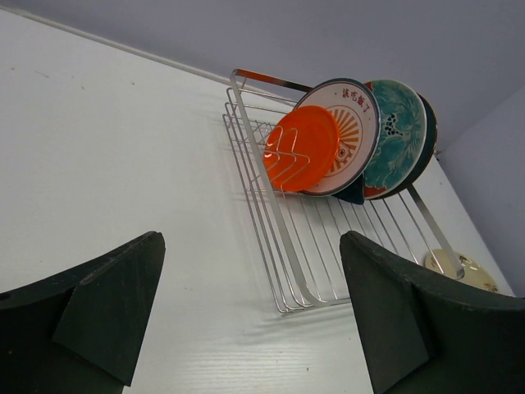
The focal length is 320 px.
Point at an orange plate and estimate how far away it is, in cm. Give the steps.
Location: (307, 133)
Endpoints: (287, 191), (315, 106)
Span in pixels = √((315 − 287)² + (191 − 106)²) = 89 px
Actual span ≈ 14.7 cm
Depth = focal length × actual span ÷ span in pixels = 320 × 14.7 ÷ 89 = 52.9 cm
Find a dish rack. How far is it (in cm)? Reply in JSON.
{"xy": [299, 227], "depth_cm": 54.2}
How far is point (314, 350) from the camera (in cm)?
42.9
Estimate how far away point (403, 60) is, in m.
0.73
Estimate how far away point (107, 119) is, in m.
0.49
